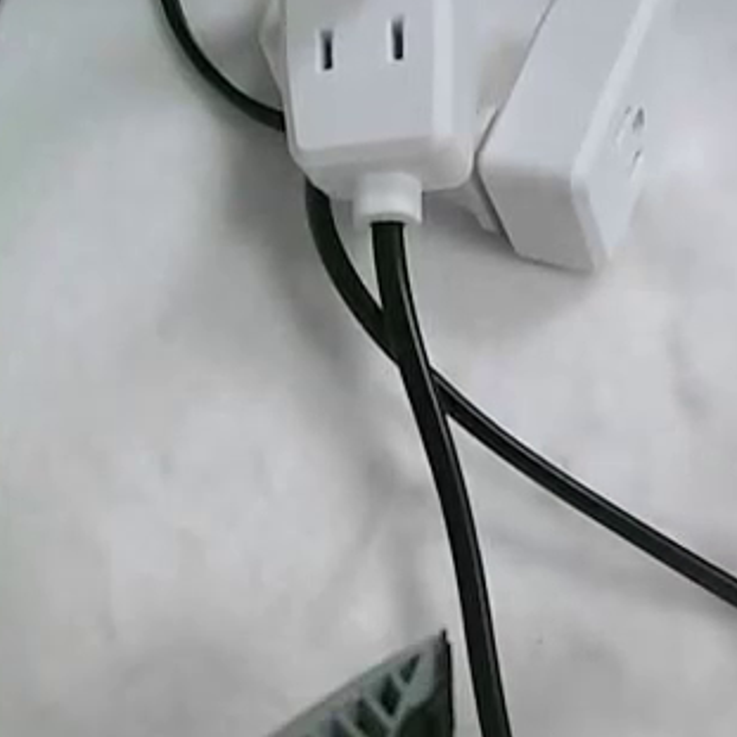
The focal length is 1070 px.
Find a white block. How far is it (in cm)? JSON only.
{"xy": [574, 105], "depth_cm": 16.9}
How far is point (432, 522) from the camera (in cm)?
18.0
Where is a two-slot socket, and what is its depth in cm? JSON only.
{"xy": [377, 48], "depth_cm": 16.5}
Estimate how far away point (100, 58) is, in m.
0.206
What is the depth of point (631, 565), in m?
0.177
